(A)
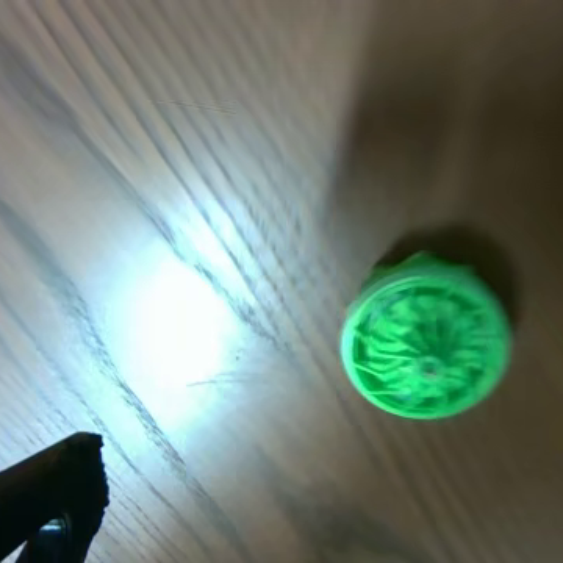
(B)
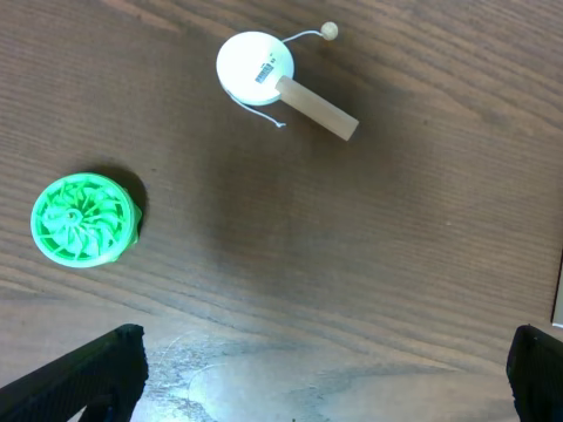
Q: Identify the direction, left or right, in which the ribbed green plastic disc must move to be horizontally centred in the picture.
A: right
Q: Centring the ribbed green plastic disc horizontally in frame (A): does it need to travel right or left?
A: left
